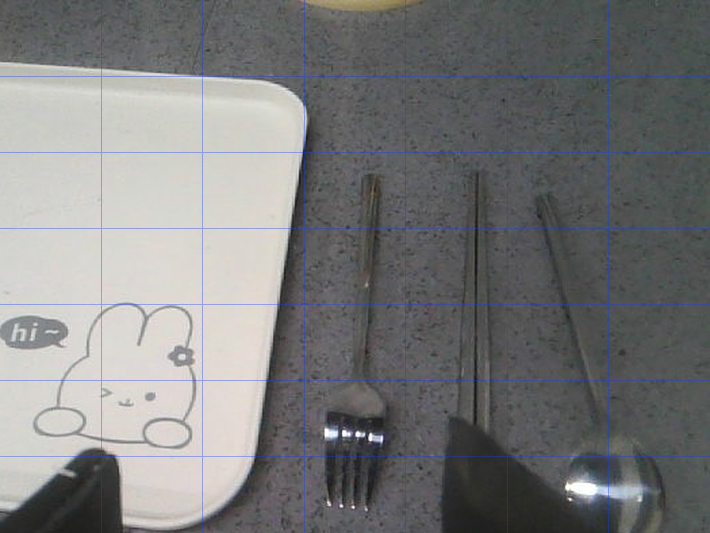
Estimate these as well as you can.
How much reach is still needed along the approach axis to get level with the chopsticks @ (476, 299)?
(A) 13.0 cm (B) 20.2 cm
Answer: (B) 20.2 cm
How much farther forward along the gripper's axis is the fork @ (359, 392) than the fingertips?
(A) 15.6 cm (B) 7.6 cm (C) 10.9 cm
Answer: (A) 15.6 cm
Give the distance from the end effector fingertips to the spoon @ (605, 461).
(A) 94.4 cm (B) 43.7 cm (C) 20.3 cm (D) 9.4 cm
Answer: (C) 20.3 cm
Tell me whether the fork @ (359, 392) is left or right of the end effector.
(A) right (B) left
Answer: (A) right
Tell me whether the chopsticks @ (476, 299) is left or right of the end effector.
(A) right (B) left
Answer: (A) right
